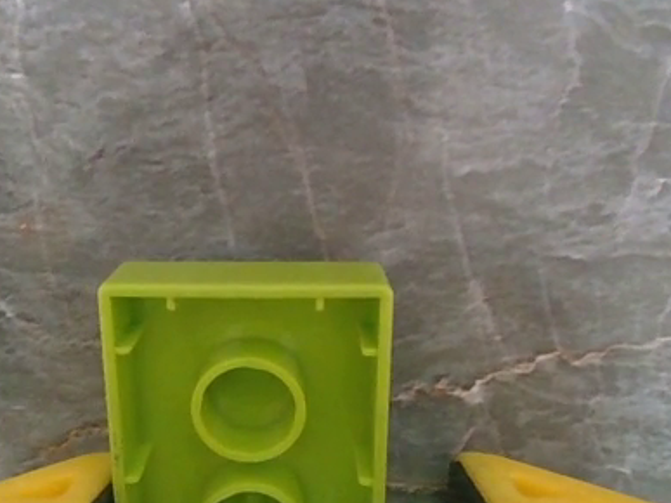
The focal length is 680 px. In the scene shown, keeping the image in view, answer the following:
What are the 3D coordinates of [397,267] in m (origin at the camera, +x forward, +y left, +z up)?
(0.087, -0.008, -0.002)

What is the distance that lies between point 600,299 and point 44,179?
72 millimetres

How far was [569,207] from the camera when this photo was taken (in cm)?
8.6

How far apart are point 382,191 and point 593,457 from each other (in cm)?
4.7

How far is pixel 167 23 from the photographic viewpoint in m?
0.078

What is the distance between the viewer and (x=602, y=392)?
9.3 cm

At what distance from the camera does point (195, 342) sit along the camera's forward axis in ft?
0.261

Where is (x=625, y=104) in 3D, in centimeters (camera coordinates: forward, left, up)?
(8.3, -3.5, 1.8)

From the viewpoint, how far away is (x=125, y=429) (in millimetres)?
78

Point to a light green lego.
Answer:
[248,458]

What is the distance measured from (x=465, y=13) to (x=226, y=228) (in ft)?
0.126

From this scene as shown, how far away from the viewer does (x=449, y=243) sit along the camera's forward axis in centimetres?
8.6

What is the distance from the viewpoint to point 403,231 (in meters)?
0.086

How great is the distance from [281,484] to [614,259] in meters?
0.050

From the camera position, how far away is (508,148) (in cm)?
8.4
